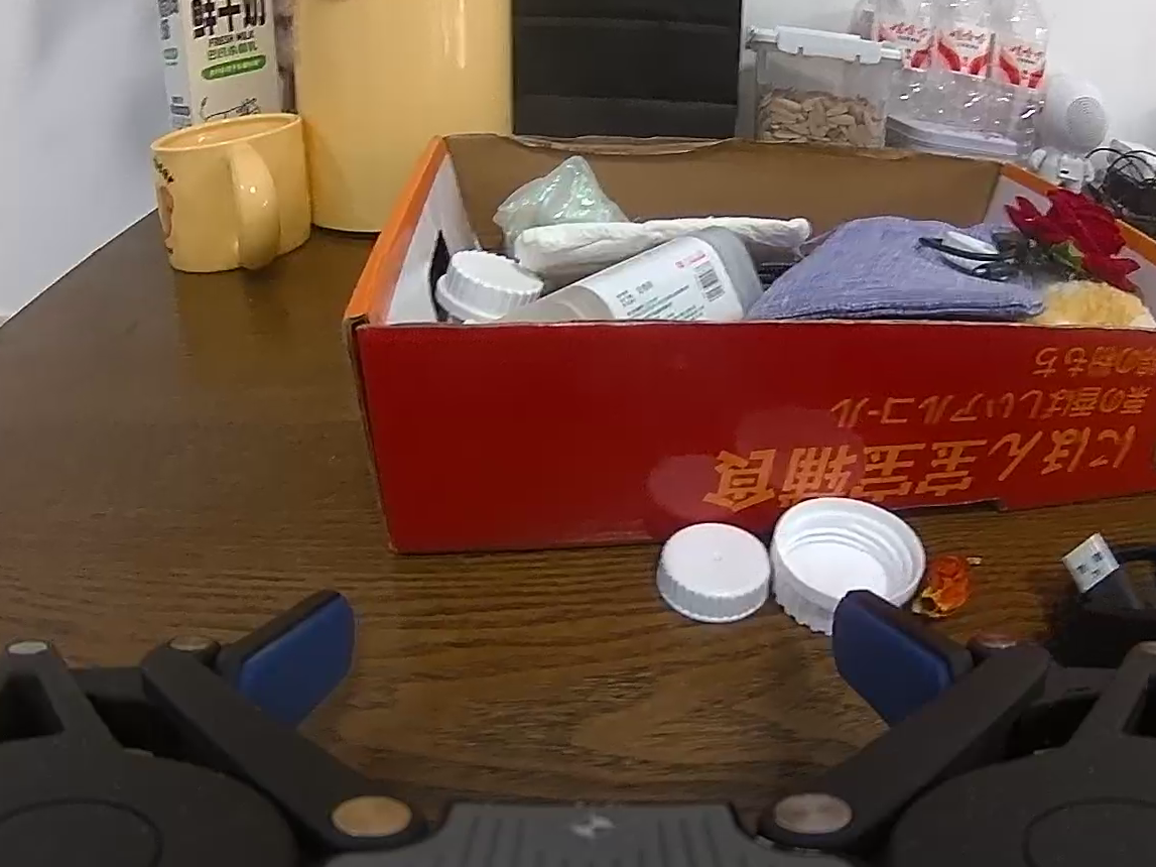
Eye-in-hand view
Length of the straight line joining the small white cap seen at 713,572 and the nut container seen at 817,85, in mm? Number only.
456
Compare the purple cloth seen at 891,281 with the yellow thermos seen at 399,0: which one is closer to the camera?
purple cloth
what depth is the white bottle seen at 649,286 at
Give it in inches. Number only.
8.8
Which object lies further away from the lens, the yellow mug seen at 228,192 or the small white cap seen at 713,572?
yellow mug
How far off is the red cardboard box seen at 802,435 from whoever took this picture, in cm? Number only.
19.2
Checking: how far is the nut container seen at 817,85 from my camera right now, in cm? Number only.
51.4
